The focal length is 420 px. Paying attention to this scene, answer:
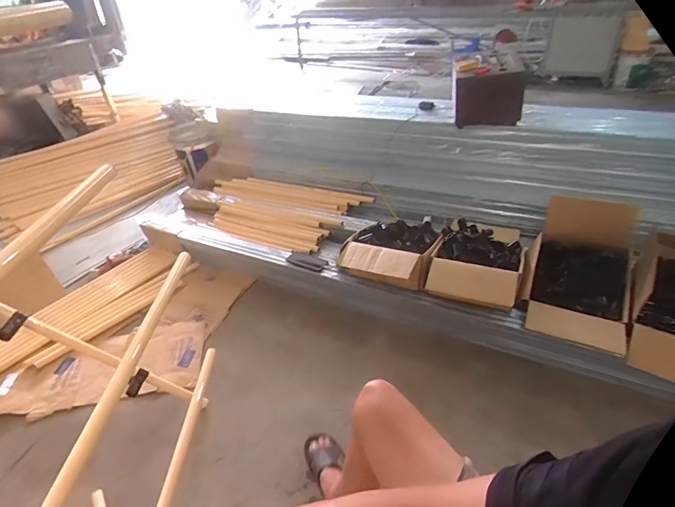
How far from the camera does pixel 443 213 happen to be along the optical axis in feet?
6.394

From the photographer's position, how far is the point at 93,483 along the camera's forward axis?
1.142 m

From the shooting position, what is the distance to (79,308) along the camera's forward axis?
177.8 centimetres

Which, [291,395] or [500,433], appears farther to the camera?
[291,395]

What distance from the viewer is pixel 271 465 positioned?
46.57 inches

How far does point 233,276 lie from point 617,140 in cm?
171.8

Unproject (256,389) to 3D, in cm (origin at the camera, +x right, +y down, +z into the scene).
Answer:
(-27.9, 46.7, 142.7)

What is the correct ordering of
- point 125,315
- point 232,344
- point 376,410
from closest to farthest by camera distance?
point 376,410 → point 232,344 → point 125,315

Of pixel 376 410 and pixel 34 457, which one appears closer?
pixel 376 410

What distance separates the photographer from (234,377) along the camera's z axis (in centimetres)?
148.4

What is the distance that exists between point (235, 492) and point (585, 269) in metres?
1.240

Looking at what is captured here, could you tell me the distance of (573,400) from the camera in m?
1.237

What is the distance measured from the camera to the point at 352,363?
143.1 cm

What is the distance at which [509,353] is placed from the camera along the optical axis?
4.636 feet

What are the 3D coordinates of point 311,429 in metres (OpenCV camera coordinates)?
(-0.078, 0.535, 1.264)

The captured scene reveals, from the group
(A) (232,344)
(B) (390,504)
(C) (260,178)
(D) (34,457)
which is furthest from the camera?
(C) (260,178)

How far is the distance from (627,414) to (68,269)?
2.386 metres

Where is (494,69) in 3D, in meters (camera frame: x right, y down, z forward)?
(0.694, -0.815, 1.843)

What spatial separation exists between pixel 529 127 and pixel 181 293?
1668mm

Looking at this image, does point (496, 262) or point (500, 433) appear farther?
point (496, 262)

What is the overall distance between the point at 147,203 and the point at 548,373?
91.10 inches

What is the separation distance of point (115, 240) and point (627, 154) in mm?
2475

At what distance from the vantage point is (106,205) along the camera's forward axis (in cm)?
249.1
